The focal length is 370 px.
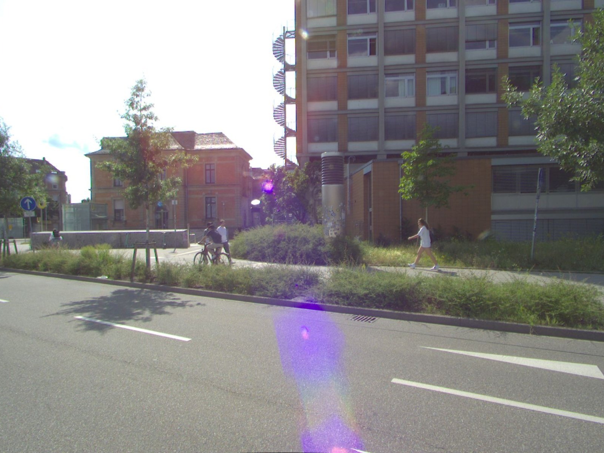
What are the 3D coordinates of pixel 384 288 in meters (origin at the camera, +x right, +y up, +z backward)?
(1.63, -1.18, -7.41)

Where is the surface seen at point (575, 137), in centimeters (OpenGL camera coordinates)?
(405, 126, -575)

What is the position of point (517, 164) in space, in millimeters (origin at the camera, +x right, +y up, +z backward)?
(11625, 3228, -20807)

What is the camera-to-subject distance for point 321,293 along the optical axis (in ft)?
26.6

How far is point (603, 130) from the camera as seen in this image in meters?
5.66

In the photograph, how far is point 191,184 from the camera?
152 feet

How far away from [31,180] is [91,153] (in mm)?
32741

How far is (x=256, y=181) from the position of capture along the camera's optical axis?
75631 millimetres

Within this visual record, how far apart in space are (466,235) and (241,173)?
31309 millimetres

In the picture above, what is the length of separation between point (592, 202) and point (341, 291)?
773 inches

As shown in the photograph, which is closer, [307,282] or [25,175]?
[307,282]

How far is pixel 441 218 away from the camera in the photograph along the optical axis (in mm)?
21219

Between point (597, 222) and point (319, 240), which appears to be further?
point (597, 222)

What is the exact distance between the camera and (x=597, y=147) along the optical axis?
617 cm

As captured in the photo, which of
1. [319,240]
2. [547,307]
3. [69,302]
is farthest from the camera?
[319,240]

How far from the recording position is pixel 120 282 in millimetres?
11015

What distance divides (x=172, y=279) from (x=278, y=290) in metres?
3.52

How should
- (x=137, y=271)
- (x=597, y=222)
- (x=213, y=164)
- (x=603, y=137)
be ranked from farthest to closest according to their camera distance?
(x=213, y=164) > (x=597, y=222) > (x=137, y=271) > (x=603, y=137)

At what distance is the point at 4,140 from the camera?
57.4ft

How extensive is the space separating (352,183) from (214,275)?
2000 cm

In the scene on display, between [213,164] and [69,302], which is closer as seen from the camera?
[69,302]

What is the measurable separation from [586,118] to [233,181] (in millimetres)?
42673

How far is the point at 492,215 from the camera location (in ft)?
69.1
